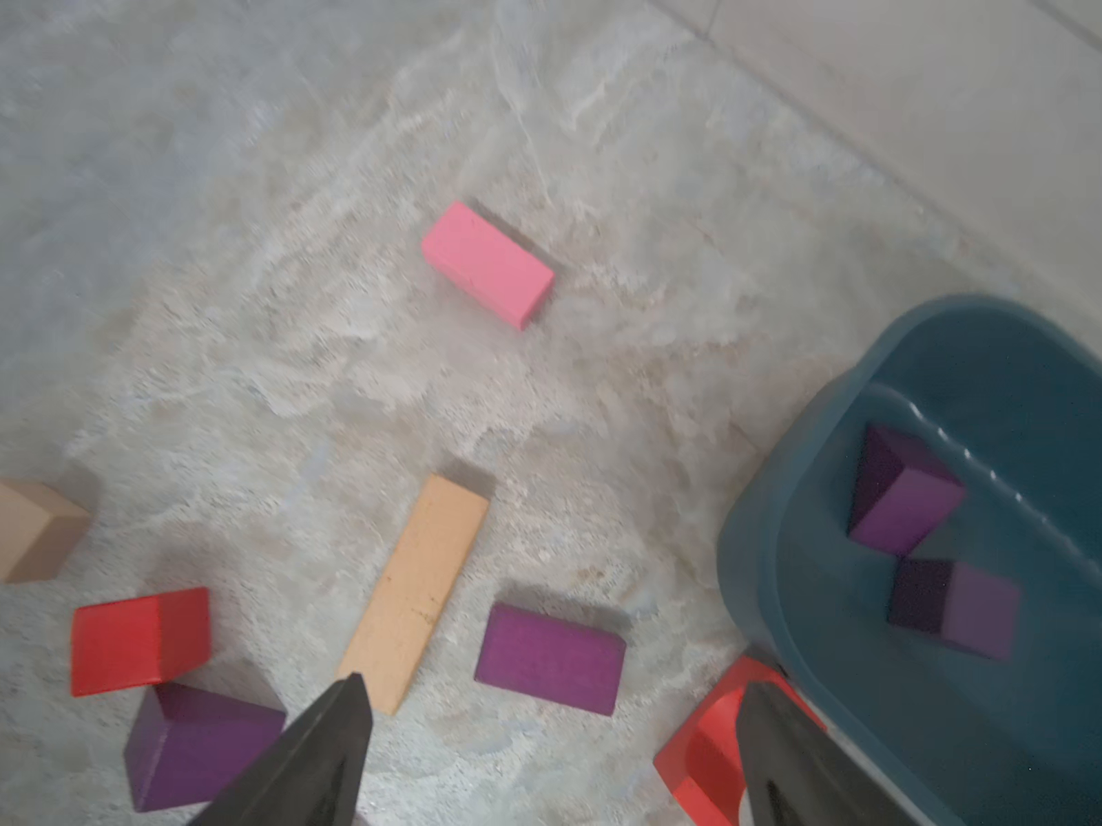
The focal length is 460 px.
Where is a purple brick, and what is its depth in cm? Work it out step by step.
Pixel: (550, 658)
Edge pixels: (483, 640), (620, 677)
Size in pixels = sqrt((620 - 483)^2 + (677 - 640)^2) = 142 px
Actual size: about 5.9 cm
Distance from the camera = focal length * actual size / size in pixels = 460 * 5.9 / 142 = 19.1 cm
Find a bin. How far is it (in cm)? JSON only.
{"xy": [769, 514], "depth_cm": 15.8}
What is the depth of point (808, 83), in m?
0.250
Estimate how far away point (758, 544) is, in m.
0.157
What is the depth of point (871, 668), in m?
0.214
